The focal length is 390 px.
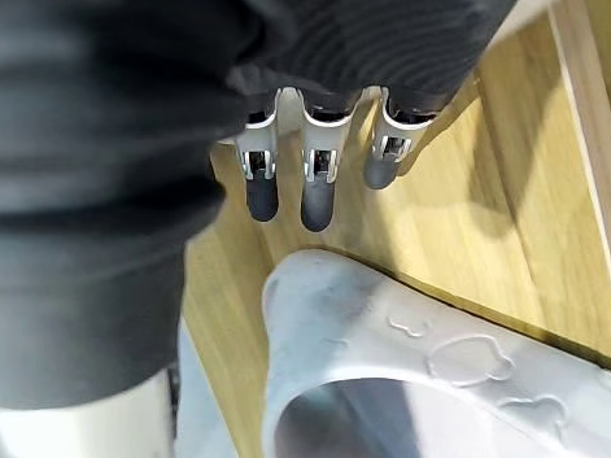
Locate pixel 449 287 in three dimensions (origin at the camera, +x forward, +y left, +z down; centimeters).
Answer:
(17.0, -6.1, 2.5)

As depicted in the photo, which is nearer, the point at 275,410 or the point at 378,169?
the point at 378,169

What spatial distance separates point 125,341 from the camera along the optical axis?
2.10 inches

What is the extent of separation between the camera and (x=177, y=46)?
1.82 inches

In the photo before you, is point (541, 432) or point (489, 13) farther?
point (541, 432)

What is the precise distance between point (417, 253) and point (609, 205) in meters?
0.072

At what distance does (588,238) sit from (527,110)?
0.140 ft

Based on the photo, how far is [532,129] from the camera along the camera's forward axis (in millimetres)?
120

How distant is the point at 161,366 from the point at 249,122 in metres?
0.080

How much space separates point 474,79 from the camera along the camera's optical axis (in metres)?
0.126

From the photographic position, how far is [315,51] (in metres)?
0.067

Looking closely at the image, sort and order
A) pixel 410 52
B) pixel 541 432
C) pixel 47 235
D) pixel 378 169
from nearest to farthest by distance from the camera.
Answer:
pixel 47 235
pixel 410 52
pixel 541 432
pixel 378 169

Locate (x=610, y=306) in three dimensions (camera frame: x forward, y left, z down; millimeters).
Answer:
(126, -95, 24)

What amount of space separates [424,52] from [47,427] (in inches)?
3.22

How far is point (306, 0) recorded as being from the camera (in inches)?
2.22

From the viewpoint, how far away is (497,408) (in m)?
0.121

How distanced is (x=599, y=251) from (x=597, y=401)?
1.77 inches

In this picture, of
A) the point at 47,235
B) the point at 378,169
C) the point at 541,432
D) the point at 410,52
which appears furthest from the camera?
the point at 378,169

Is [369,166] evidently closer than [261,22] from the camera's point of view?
No

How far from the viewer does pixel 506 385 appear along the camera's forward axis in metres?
0.126

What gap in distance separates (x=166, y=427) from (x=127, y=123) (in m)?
0.051

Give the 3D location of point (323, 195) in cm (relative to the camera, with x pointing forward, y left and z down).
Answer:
(15.3, -0.7, -1.3)

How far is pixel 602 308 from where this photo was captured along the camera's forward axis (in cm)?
12.8
